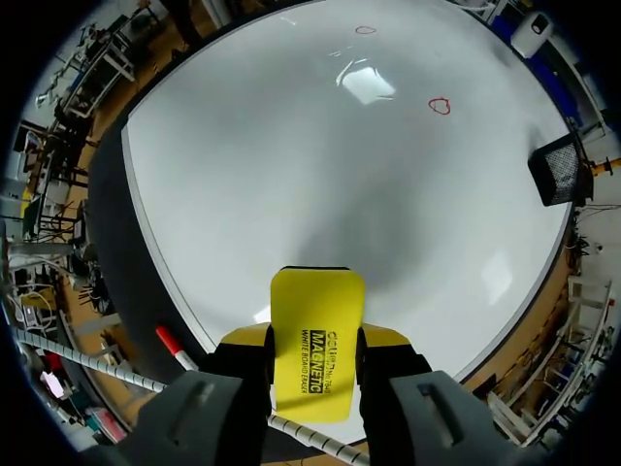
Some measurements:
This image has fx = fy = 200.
Checking: how far is point column 182, row 148 from my camera right now, in cm?
17.5

how far away is the eraser at column 317, row 342 from the camera in this shot
[cm]
9.0

How far is point column 441, row 297 from where the picture was taken, in cm?
15.4

